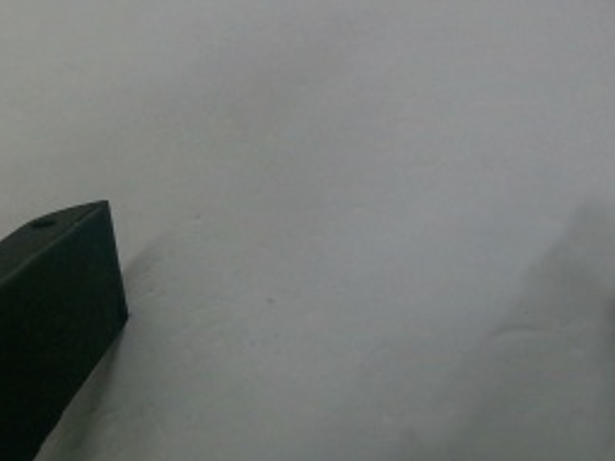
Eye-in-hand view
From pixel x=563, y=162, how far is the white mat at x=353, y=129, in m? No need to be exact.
Somewhere around 0.05 m.
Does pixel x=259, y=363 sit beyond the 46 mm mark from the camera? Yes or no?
yes
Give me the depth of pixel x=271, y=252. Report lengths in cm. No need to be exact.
10 cm, roughly.
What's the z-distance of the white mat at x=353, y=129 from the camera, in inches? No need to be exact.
It's roughly 4 in from the lens.
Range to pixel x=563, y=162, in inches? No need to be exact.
That's 4 in.
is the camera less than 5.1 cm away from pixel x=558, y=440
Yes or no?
no
